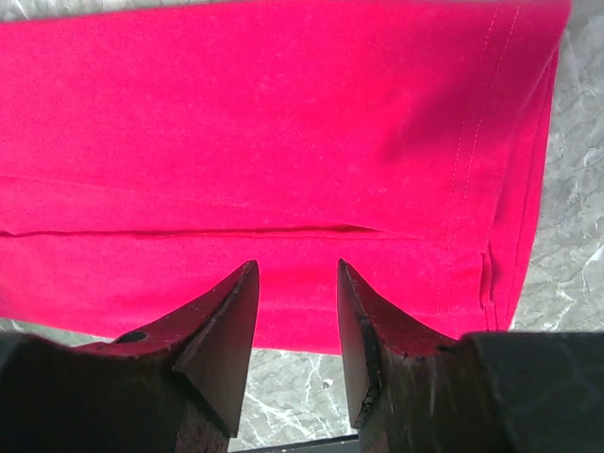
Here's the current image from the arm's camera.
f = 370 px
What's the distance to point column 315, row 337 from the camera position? 10 inches or so.
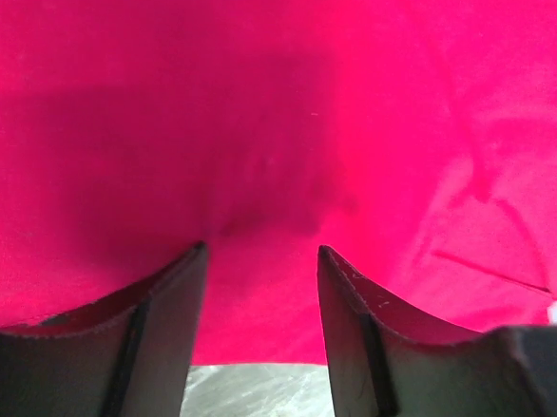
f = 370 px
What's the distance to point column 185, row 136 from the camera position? 5 inches or so.
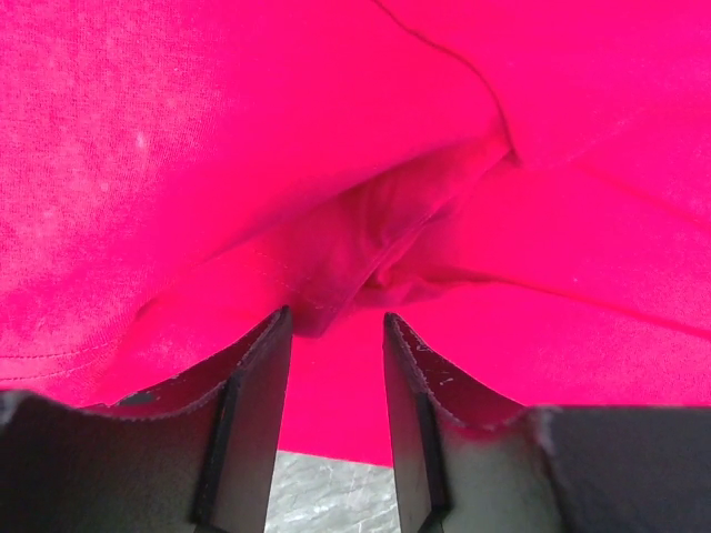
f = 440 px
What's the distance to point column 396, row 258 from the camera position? 6 inches or so.
